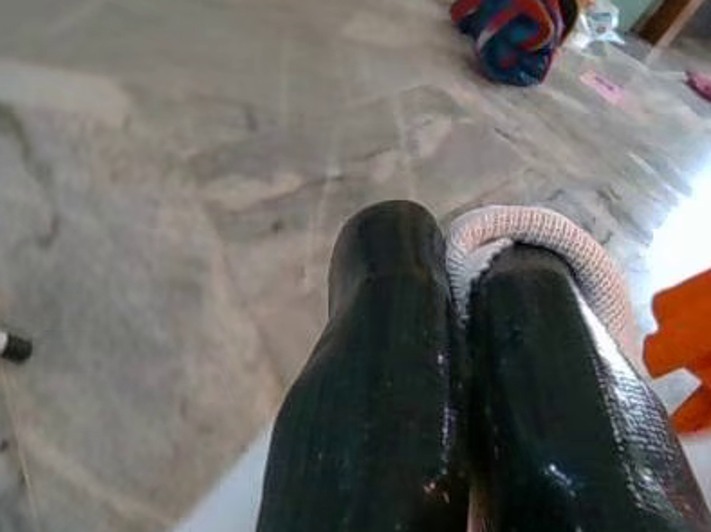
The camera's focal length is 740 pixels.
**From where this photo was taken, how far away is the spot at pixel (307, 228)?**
The camera is 1.212 m from the spot at pixel (307, 228).

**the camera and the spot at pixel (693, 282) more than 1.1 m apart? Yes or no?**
No.

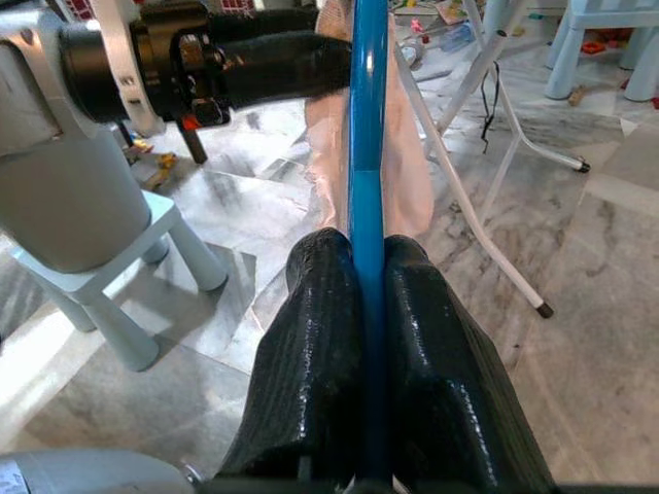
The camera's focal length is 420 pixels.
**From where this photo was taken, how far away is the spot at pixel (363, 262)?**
The camera is 0.080 m from the spot at pixel (363, 262).

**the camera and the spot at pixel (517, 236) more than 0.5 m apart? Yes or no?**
Yes.

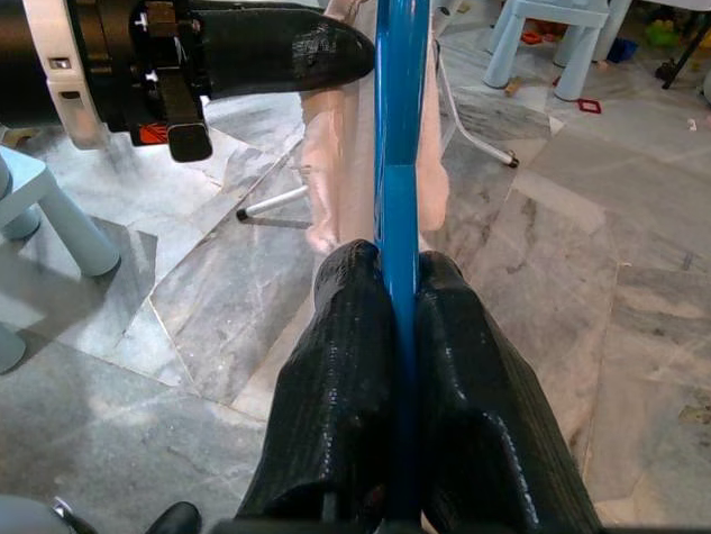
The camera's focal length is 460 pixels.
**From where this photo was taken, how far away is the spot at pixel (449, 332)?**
The camera is 0.067 m from the spot at pixel (449, 332).

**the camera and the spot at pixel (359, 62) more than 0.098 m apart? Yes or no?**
Yes.

